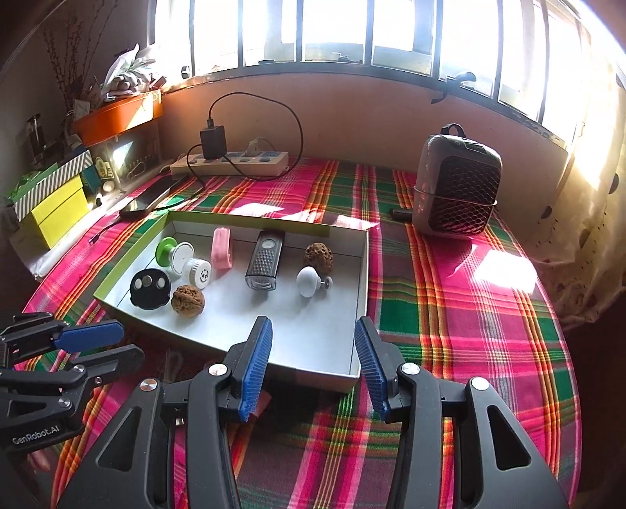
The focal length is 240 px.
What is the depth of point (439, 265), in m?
0.25
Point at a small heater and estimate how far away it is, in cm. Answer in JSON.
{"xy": [456, 185], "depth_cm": 23.0}
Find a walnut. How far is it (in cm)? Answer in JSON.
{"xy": [187, 299], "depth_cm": 18.0}
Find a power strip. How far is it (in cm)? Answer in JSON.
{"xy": [266, 164], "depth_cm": 40.3}
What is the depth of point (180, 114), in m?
0.47
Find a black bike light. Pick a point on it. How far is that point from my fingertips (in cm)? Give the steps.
Where the fingertips would meet: pixel (313, 329), depth ≈ 12.9 cm
Black bike light: pixel (266, 258), depth ≈ 21.6 cm
Ahead = object depth − fingertip depth = 21.6 − 12.9 = 8.7 cm
Right of the fingertips ≈ -4.2 cm
Down from the fingertips ≈ -4.0 cm
Total distance = √(ahead² + right² + down²) = √(8.7² + (-4.2)² + (-4.0)²) = 10.5 cm
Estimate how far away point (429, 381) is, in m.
0.07
